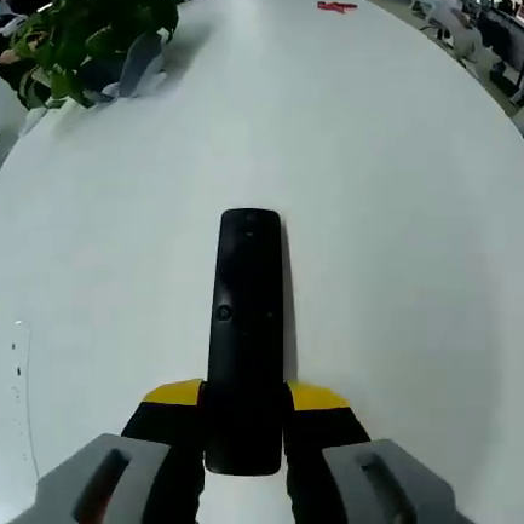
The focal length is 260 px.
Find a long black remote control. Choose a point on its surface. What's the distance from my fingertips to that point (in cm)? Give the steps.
Where the fingertips would meet: pixel (242, 352), depth: about 12.4 cm
Long black remote control: pixel (242, 387), depth: about 10.3 cm
Forward = object depth - fingertip depth = 10.3 - 12.4 = -2.1 cm
Right of the fingertips: about 0.1 cm
Down from the fingertips: about 0.9 cm
Total distance = sqrt(forward^2 + right^2 + down^2) = sqrt((-2.1)^2 + 0.1^2 + 0.9^2) = 2.3 cm
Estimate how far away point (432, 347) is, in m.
0.114
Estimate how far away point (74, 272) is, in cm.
20.5
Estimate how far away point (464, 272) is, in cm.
12.3
